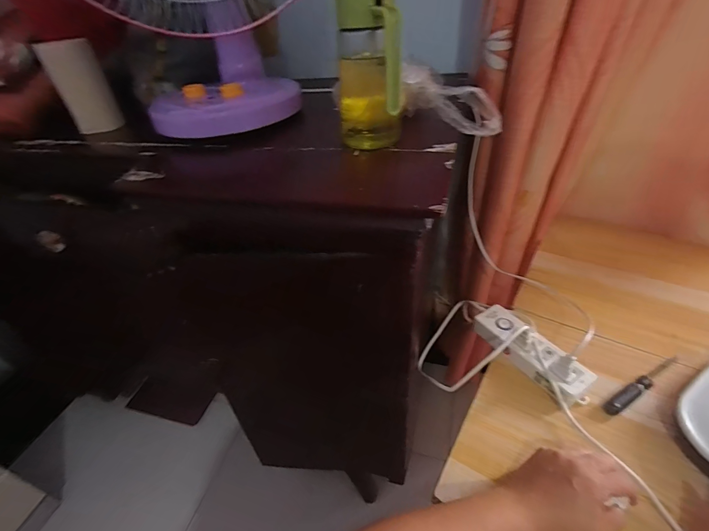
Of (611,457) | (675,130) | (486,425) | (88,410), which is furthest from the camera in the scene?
(88,410)

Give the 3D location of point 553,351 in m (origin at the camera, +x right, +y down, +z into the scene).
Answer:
(0.289, 0.124, 0.503)

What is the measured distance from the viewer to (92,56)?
53.6 cm

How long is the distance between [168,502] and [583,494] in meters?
1.085

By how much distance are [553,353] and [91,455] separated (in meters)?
1.186

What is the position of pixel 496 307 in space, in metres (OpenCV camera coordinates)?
(0.236, 0.070, 0.573)

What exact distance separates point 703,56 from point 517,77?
375 millimetres

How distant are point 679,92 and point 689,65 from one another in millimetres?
45

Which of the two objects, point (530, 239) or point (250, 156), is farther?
point (530, 239)

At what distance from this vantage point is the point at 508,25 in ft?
1.776

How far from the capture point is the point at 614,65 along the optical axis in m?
0.547

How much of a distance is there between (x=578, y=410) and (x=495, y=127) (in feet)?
1.307

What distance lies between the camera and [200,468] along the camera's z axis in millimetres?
1023

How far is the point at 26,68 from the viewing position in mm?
571

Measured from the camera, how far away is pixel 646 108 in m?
0.689

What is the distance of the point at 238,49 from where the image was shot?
54.5cm

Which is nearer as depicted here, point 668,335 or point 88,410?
point 668,335

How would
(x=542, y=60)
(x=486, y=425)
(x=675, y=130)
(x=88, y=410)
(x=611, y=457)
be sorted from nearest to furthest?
(x=611, y=457)
(x=486, y=425)
(x=542, y=60)
(x=675, y=130)
(x=88, y=410)

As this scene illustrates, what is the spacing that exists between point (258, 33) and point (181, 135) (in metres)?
0.333

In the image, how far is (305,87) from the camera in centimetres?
58.2

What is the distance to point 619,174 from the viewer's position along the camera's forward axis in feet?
2.503

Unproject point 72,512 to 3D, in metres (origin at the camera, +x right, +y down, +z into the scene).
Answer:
(-0.738, 0.646, 0.900)
